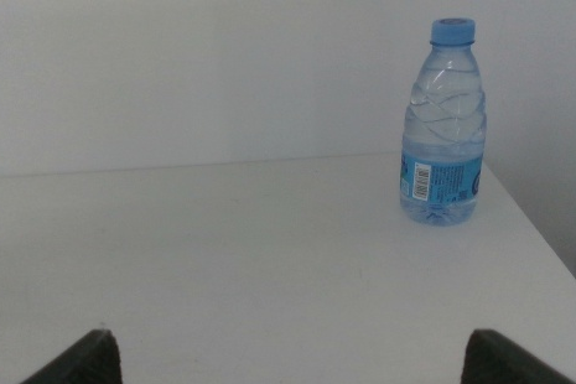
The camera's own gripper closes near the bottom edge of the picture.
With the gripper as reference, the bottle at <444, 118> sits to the right.
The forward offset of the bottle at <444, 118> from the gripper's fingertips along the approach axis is 34 centimetres.
